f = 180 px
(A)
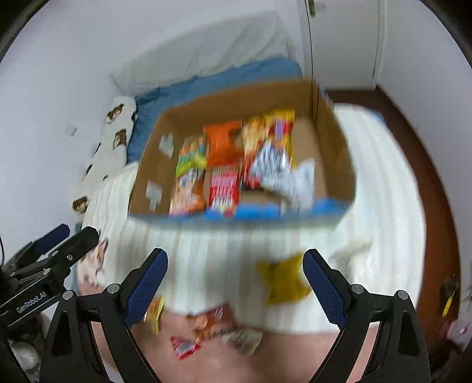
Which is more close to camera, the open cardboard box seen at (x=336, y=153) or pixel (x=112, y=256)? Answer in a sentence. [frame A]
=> It looks like the open cardboard box seen at (x=336, y=153) is nearer.
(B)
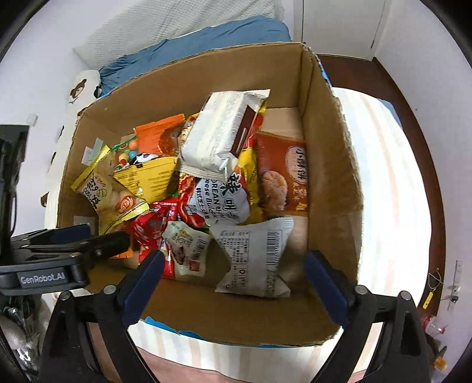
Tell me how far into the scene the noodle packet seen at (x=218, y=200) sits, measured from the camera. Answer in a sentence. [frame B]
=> It's about 204mm away.
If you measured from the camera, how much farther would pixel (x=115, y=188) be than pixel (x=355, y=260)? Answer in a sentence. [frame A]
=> Depth difference is 238mm.
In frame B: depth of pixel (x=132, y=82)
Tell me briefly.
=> Somewhere near 174mm.
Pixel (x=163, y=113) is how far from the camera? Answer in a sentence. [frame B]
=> It's 252mm away.
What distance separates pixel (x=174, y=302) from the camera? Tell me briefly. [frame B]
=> About 161mm from the camera.
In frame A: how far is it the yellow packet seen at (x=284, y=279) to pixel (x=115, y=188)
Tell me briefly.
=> roughly 531mm
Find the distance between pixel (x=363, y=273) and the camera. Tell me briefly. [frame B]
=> Looks like 179mm.
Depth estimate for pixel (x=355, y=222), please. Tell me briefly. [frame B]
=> Roughly 104mm.
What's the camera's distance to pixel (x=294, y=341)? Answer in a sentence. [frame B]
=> It's about 93mm away.
